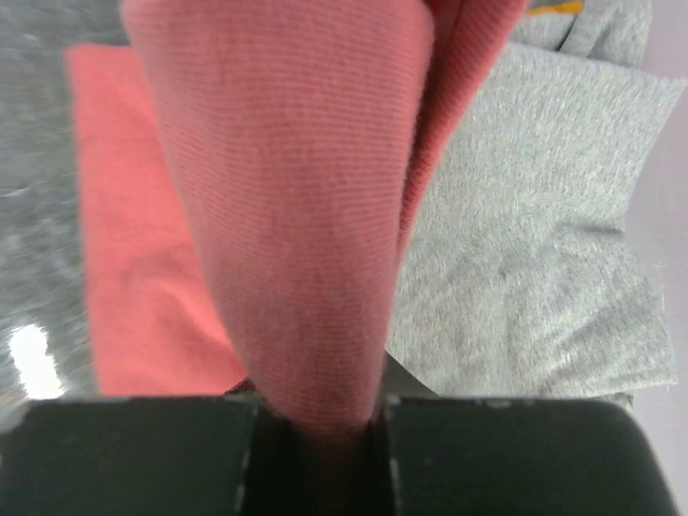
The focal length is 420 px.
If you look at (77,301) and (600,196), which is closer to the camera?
(77,301)

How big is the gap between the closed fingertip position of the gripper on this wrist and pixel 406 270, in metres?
0.065

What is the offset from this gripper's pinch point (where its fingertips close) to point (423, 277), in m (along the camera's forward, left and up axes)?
(0.060, -0.042, 0.011)

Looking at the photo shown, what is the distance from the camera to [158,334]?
0.673 ft

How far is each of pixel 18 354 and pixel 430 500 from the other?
0.239 meters

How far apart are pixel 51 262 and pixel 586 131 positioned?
290 millimetres

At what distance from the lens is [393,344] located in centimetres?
21.6

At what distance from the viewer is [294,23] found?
5.6 cm

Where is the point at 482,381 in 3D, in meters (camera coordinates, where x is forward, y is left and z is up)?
(0.241, -0.081, -0.070)

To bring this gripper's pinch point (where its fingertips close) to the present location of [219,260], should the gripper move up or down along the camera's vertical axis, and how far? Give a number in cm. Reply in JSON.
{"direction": "up", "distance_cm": 2.0}

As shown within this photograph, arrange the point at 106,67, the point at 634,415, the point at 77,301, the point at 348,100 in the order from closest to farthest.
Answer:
the point at 348,100
the point at 106,67
the point at 77,301
the point at 634,415

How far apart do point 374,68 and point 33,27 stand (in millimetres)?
210

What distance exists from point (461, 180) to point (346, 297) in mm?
159

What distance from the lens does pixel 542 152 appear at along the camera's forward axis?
0.767 ft

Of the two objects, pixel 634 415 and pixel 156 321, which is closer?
pixel 156 321

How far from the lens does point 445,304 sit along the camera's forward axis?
22.1cm

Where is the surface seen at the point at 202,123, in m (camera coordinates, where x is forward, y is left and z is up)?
(0.061, 0.020, 0.020)

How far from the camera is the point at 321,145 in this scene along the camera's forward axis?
0.199 ft

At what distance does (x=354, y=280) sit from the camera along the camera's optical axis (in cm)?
6.7

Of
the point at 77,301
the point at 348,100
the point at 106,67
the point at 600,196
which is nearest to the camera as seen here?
the point at 348,100

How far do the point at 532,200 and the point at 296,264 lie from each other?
219 millimetres

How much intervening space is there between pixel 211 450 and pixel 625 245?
305 mm

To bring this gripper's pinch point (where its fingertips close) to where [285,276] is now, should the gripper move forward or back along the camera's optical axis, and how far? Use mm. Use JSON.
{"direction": "back", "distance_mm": 83}

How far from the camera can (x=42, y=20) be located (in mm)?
191

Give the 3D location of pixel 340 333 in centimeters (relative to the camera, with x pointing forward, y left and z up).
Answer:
(6.8, 0.0, -1.2)

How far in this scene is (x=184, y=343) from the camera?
0.206 meters

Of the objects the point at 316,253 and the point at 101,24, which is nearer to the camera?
the point at 316,253
